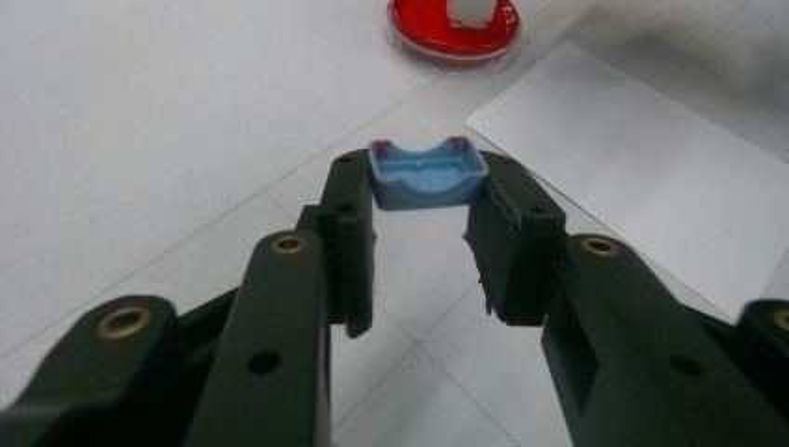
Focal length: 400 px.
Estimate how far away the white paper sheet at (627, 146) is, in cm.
18.8
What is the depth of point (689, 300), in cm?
16.0
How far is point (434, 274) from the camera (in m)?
0.158
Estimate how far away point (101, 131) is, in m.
0.183
